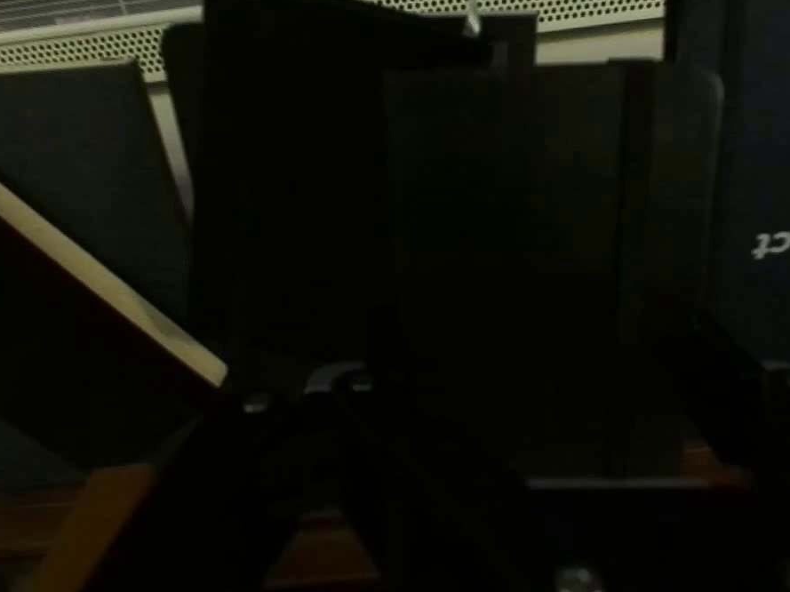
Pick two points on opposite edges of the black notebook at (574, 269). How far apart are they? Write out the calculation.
Real size ≈ 6.4 cm
Edge pixels: (395, 275), (703, 265)
Apparent size = √((703 − 395)² + (275 − 265)²) = 308 px
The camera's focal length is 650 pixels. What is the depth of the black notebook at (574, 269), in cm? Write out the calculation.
Depth = focal length × real size ÷ apparent size = 650 × 6.4 ÷ 308 = 13.5 cm
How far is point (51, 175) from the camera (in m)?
0.249
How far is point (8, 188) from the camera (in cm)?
25.1
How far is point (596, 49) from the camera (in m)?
0.413
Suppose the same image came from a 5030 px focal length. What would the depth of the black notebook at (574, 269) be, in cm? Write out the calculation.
Depth = focal length × real size ÷ apparent size = 5030 × 6.4 ÷ 308 = 104.5 cm
